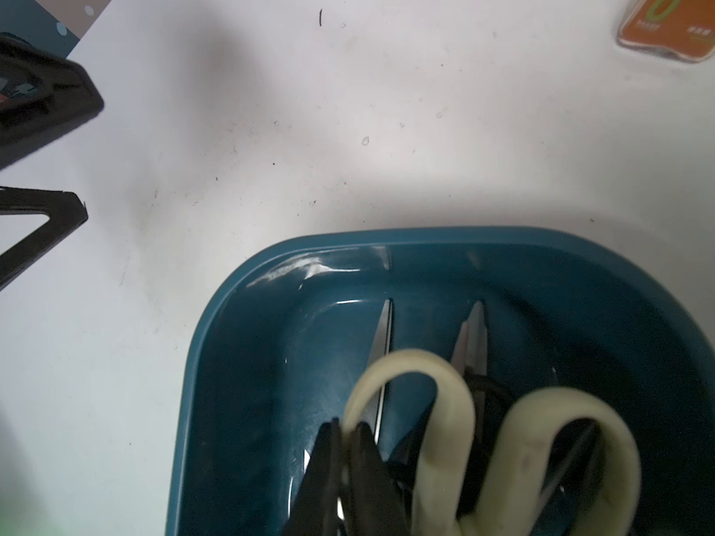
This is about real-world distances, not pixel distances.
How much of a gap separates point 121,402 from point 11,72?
0.17 metres

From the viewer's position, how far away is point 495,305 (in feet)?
0.49

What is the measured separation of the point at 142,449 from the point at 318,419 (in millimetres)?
113

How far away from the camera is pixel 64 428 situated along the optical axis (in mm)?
183

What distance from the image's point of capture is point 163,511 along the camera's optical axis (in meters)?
0.17

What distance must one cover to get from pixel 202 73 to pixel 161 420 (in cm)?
22.0

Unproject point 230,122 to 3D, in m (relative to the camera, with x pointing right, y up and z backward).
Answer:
(-0.087, 0.092, -0.198)

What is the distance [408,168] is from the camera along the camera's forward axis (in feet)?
0.57

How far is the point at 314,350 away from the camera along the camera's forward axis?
0.16 m

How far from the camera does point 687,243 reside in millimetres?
147

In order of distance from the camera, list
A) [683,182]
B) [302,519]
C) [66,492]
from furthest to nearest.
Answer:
[66,492] > [683,182] > [302,519]

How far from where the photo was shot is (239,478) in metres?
0.13

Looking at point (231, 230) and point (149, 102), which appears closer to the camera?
point (231, 230)

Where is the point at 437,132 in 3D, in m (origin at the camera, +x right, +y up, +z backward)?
(0.045, 0.072, -0.174)

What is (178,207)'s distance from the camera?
19.4 cm

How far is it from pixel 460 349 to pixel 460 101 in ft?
0.42

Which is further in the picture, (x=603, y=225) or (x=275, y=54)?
(x=275, y=54)

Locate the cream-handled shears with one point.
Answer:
(445, 441)
